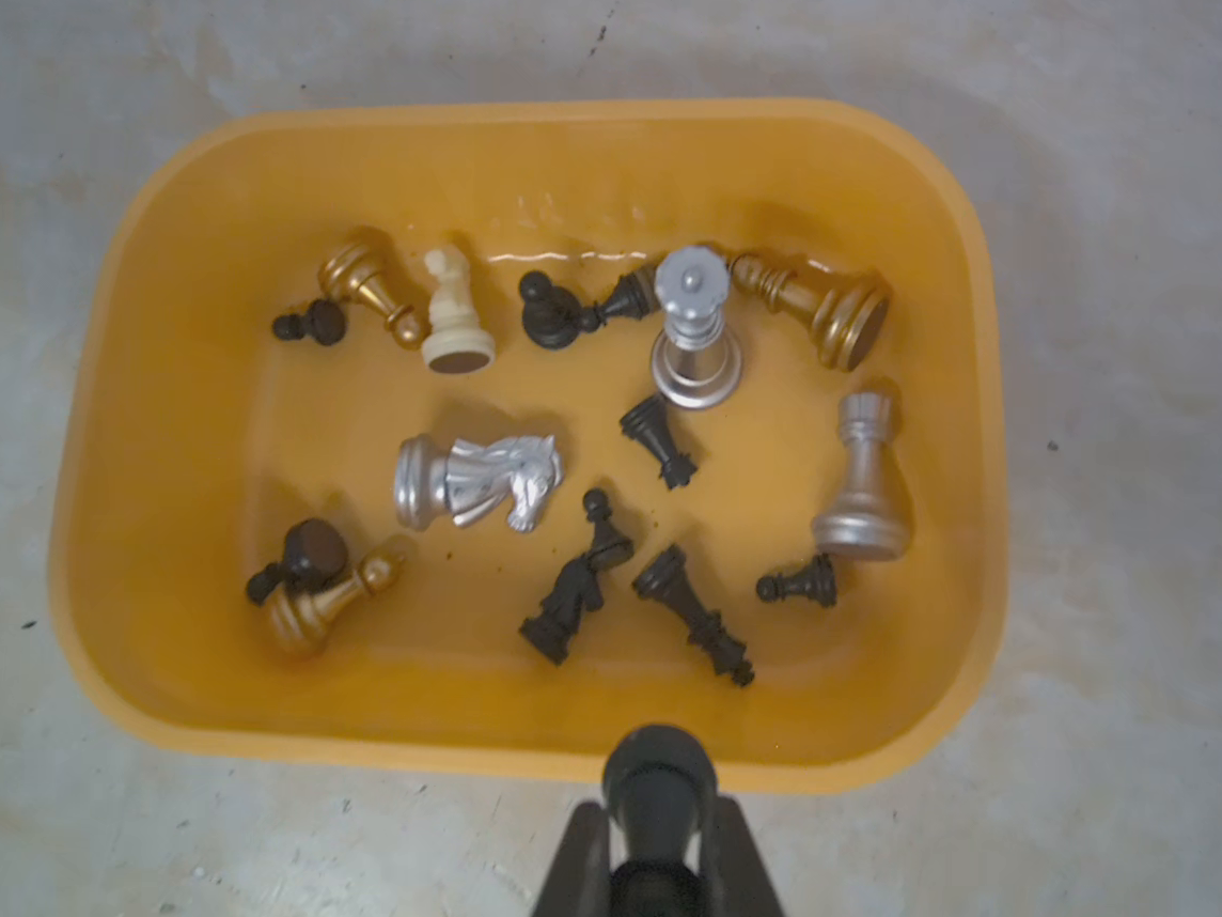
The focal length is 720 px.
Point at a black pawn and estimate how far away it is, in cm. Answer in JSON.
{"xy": [645, 424], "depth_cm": 23.8}
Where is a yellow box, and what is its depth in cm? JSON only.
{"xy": [233, 433], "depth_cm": 24.3}
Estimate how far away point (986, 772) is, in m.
0.220
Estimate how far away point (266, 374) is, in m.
0.256
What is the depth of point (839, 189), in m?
0.221
